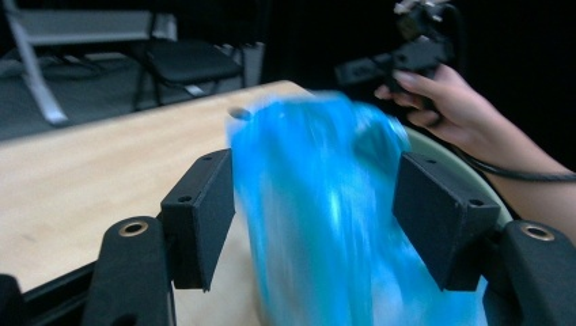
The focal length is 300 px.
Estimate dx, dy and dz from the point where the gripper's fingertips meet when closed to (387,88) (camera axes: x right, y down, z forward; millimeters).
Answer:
(115, -100, 254)

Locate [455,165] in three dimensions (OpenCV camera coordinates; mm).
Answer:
(168, 2, 294)

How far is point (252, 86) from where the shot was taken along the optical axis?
2056 mm

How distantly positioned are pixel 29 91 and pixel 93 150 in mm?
1578

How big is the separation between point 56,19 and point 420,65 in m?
1.887

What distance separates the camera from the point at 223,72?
123.1cm

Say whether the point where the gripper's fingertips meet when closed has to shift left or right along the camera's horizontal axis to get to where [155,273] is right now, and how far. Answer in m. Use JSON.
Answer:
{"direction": "left", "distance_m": 0.034}

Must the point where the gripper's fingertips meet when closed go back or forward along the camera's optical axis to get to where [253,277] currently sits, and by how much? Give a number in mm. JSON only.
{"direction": "forward", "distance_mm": 253}

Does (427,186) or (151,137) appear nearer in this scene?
(427,186)

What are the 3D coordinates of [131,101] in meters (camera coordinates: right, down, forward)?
(-0.912, -0.362, 1.705)

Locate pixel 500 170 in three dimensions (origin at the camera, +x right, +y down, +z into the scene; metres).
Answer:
(0.243, 0.008, 0.335)

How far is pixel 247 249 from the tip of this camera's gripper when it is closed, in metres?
0.309

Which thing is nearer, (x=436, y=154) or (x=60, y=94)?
(x=436, y=154)

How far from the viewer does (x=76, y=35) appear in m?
1.600

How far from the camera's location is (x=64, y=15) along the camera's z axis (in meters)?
1.516

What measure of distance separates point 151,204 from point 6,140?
135.8cm

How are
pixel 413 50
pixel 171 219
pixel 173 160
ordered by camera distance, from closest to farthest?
pixel 171 219 < pixel 413 50 < pixel 173 160

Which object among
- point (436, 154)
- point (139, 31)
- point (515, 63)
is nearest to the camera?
point (436, 154)

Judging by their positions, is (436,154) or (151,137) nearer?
(436,154)

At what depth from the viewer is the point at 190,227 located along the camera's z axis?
7.0cm

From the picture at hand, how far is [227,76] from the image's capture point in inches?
49.46

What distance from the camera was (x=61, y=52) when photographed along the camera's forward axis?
182.7 centimetres

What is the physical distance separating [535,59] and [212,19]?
104.4cm

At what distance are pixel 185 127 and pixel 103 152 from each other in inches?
5.97

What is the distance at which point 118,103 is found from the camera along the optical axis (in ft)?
5.442

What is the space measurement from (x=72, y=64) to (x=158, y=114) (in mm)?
1765

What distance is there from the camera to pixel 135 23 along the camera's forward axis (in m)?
1.763
